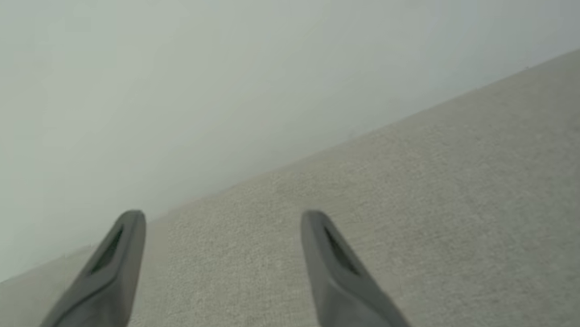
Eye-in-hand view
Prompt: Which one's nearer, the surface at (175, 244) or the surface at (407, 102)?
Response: The surface at (175, 244)

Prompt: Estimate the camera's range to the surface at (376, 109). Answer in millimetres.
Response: About 651 mm

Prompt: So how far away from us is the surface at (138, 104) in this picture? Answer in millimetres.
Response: About 631 mm

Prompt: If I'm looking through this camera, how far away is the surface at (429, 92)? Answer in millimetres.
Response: About 641 mm

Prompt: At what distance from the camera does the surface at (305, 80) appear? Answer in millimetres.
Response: About 625 mm

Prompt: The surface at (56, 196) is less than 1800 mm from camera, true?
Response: Yes

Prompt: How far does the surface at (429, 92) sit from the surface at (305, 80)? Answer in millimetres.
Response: About 185 mm

